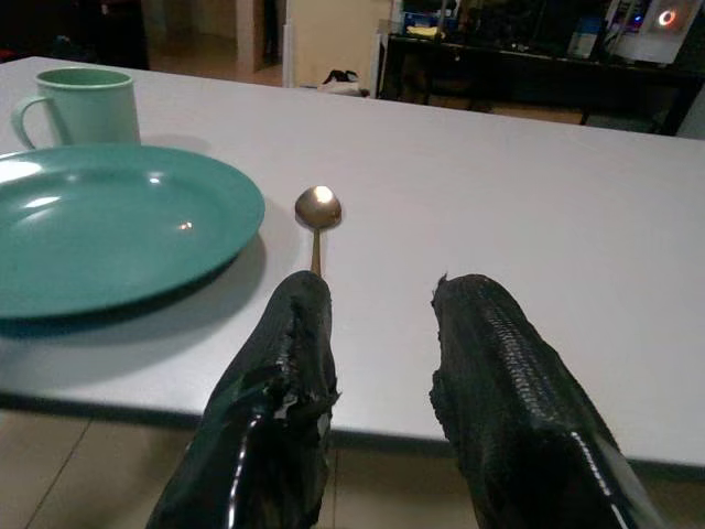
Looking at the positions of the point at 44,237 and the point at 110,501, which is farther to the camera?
the point at 110,501

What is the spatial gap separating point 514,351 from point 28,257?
31.7 cm

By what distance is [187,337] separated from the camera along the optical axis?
0.255m

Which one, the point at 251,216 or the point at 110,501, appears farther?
the point at 110,501

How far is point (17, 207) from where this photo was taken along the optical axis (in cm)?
32.2

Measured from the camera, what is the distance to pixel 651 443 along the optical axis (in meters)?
0.233

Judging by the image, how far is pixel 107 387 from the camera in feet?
0.734

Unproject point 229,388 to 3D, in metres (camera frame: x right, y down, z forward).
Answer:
(-0.018, 0.019, 0.064)

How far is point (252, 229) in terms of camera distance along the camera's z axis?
0.296 meters

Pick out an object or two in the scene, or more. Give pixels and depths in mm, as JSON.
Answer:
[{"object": "spoon", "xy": [318, 215], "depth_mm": 374}]

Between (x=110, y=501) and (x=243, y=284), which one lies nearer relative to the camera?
(x=243, y=284)

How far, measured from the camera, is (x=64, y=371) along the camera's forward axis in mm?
228

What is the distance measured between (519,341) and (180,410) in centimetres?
19.5

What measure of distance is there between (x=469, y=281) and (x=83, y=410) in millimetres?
213

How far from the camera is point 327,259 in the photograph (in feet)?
1.095

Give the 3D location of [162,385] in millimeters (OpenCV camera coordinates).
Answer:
(-98, 64, 228)

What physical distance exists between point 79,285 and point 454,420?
0.259 m

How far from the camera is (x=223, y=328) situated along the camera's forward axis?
0.263 metres
